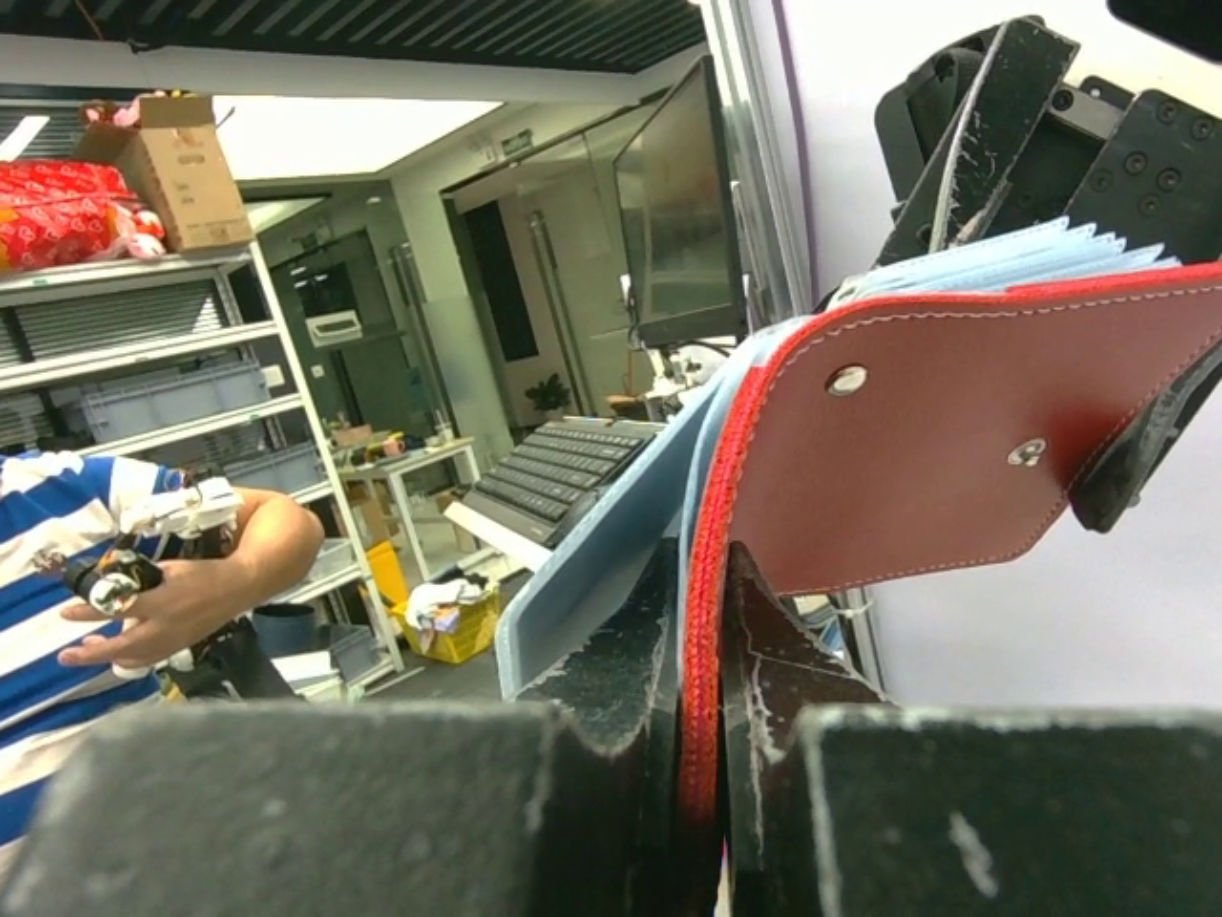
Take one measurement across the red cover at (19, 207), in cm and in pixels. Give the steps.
Physical size ~ 33.2 cm
Opposite edges: (15, 163), (25, 268)
Apparent size = sqrt((25 - 15)**2 + (268 - 163)**2) = 105 px
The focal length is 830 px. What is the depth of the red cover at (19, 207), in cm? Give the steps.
Distance = focal length * physical size / apparent size = 830 * 33.2 / 105 = 262.4 cm
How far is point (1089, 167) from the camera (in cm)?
22.7
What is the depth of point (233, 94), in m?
3.268
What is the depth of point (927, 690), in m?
0.837
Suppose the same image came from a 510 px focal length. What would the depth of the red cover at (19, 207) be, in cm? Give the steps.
Distance = focal length * physical size / apparent size = 510 * 33.2 / 105 = 161.3 cm
